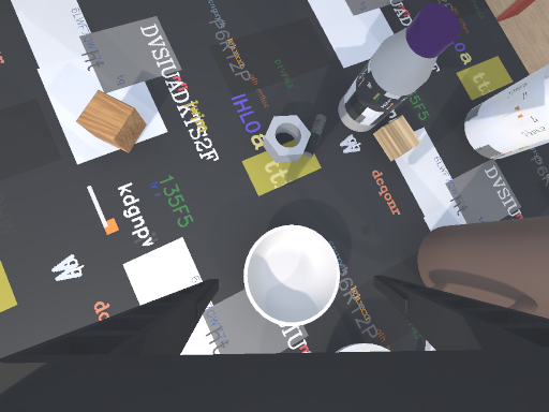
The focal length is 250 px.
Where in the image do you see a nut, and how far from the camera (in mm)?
[291,129], 245 mm

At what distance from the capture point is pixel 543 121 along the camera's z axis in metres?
0.219

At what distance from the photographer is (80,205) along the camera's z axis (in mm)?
215

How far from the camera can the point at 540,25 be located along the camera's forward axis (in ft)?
4.610

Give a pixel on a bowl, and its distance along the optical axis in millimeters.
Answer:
[292,275], 229 millimeters

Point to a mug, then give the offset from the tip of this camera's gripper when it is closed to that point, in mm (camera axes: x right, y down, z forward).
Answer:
[491,262], offset (144, -7, 27)

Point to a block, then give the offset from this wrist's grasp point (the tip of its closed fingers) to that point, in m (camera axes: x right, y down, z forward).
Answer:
[397,137], offset (0.110, -0.116, 0.097)

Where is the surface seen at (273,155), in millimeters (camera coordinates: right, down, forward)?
(-1, -49, 239)

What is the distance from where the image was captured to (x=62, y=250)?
208 mm

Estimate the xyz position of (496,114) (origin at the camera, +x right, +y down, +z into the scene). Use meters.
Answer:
(0.221, -0.091, 0.249)

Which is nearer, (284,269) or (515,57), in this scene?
(284,269)

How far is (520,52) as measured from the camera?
1349mm

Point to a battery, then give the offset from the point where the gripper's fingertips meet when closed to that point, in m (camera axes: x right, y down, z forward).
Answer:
[315,135], offset (0.028, -0.117, 0.093)

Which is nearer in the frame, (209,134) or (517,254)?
(517,254)

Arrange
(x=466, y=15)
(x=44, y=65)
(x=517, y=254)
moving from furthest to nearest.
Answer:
(x=466, y=15), (x=44, y=65), (x=517, y=254)

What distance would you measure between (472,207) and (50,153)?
0.418m

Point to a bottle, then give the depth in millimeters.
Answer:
(398, 68), 184 millimeters

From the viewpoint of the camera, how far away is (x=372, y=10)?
29.6cm

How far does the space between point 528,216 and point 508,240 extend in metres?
0.164

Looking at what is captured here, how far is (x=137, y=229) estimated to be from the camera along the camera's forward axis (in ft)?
0.719

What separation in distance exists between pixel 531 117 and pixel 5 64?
47.1 centimetres

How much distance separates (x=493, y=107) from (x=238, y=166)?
0.864 ft

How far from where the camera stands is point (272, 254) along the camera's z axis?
22.9 cm
